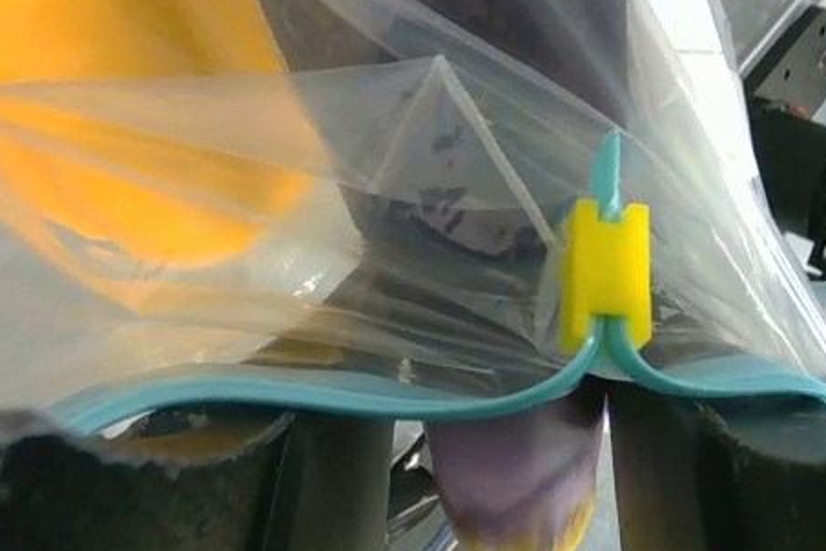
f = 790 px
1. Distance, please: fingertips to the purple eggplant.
roughly 6.0 centimeters
